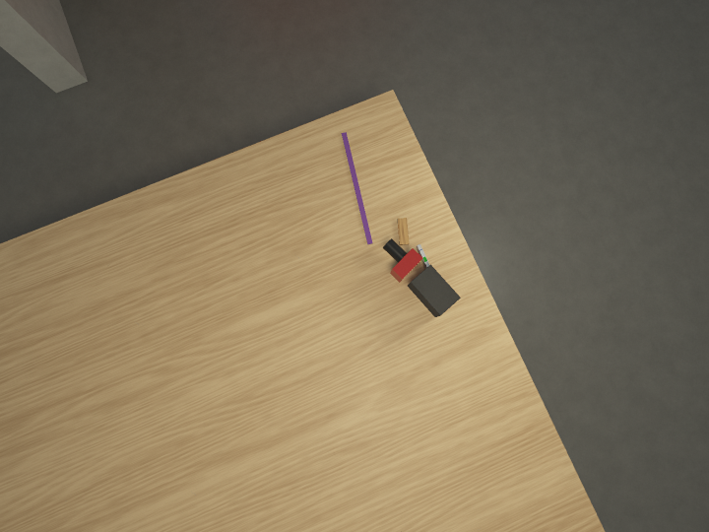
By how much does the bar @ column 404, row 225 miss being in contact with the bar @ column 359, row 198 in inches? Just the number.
2.3
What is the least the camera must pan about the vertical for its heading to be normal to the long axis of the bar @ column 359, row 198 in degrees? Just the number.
77
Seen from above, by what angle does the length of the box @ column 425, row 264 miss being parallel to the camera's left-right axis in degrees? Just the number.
68
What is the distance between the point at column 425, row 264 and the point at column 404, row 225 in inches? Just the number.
4.0
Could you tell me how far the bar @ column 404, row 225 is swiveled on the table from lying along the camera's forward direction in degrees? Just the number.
3
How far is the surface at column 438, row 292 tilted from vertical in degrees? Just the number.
90
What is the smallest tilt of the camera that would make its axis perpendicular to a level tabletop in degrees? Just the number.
10
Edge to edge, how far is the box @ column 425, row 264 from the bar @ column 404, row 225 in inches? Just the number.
0.7
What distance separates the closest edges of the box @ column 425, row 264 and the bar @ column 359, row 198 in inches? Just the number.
3.8
